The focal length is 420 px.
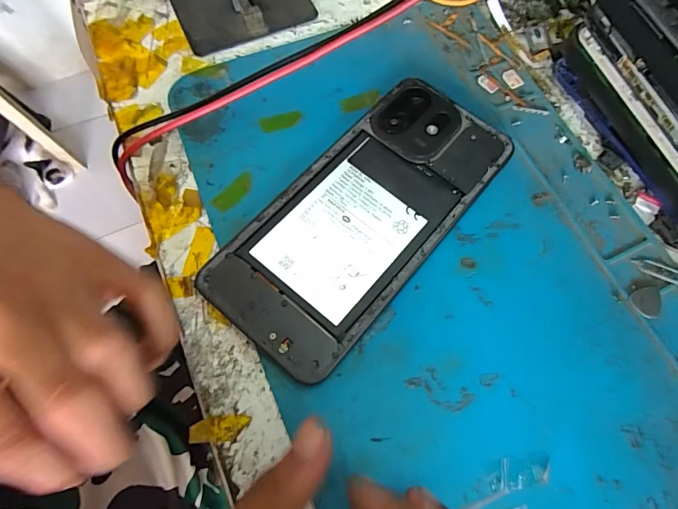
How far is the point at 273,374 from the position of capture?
185mm

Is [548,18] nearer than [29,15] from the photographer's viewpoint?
Yes

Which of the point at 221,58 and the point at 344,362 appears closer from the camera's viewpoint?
the point at 344,362

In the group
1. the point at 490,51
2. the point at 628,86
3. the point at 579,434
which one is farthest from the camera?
the point at 490,51

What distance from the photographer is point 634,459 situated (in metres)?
0.164

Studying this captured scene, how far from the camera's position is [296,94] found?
24.0 cm

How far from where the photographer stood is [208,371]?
18.7cm

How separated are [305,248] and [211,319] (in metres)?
0.053

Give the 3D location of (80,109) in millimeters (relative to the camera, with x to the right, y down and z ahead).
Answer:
(-875, -494, 1511)

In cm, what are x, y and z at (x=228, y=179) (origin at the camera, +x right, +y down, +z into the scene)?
(-5.6, -3.9, 22.2)

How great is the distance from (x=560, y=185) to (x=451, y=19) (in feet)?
0.419

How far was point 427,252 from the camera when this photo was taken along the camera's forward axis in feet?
0.639

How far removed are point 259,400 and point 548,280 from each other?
145 mm

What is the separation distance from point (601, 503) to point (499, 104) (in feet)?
0.660

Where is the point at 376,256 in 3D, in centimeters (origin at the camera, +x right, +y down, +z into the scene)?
(1.8, 0.1, 19.4)

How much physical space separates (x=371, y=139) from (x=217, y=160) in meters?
0.082

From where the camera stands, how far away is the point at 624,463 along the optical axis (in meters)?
0.164

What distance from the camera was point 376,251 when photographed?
0.641ft

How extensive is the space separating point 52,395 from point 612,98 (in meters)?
0.288

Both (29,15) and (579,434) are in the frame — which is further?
(29,15)

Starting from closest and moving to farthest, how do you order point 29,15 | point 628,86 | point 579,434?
point 579,434, point 628,86, point 29,15

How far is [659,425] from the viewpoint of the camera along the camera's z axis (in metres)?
0.168

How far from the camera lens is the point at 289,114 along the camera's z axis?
0.773ft
